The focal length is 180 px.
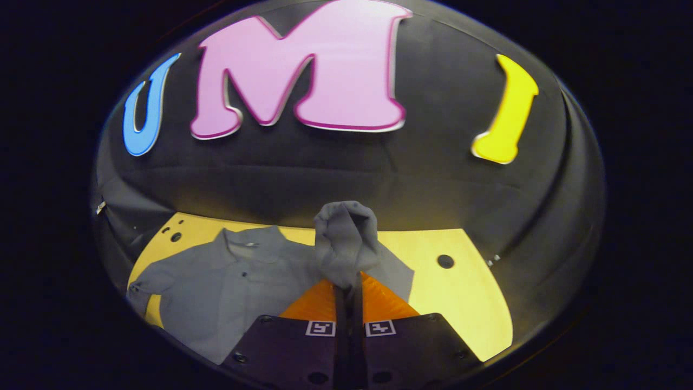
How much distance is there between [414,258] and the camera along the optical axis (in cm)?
41.0

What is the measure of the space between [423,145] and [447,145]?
0.165 ft

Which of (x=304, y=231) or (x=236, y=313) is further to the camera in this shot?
(x=304, y=231)

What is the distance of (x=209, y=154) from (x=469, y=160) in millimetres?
522

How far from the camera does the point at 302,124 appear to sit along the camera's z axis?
0.232m

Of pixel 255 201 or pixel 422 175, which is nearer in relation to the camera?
pixel 422 175

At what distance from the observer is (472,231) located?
1.597 feet

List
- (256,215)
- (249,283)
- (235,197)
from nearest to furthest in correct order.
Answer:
1. (249,283)
2. (235,197)
3. (256,215)

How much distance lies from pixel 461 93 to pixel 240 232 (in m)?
0.631

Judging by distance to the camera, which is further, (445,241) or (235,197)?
(445,241)

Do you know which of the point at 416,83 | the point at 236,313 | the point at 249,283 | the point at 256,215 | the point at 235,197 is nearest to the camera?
the point at 416,83

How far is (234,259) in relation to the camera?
35.3 centimetres

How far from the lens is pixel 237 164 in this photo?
11.08 inches

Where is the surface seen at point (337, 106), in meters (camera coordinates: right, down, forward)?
(-0.015, -0.146, 0.209)

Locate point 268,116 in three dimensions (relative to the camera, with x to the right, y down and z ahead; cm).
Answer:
(-11.7, -14.1, 21.2)

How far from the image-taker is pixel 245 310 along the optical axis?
0.235 m

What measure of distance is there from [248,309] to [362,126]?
0.435 metres

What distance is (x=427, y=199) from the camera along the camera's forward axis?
37.4 centimetres

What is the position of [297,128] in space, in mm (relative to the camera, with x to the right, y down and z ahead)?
(-76, -122, 236)

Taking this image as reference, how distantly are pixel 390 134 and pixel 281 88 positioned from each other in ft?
0.596

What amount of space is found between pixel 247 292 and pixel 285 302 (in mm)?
93

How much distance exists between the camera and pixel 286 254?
385 mm

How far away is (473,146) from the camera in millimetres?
254
